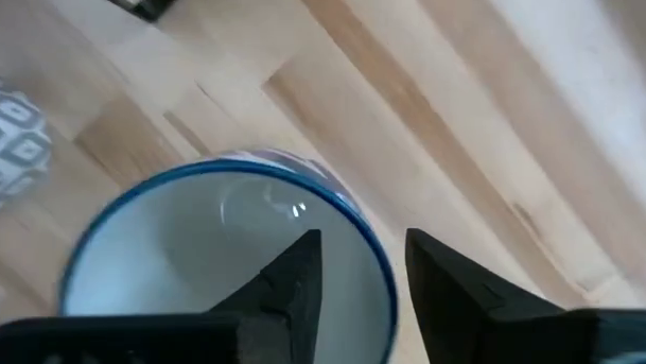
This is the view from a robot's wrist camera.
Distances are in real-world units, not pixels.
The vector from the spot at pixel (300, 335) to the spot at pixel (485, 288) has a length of 37 mm.
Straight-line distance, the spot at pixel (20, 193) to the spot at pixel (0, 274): 48 mm.
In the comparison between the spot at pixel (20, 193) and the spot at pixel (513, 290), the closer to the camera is the spot at pixel (513, 290).
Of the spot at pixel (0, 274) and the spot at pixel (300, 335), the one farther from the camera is the spot at pixel (0, 274).
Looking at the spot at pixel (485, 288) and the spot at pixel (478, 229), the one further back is the spot at pixel (478, 229).
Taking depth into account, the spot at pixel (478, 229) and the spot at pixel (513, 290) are 141 mm apart.
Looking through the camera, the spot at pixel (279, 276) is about 72 mm away.
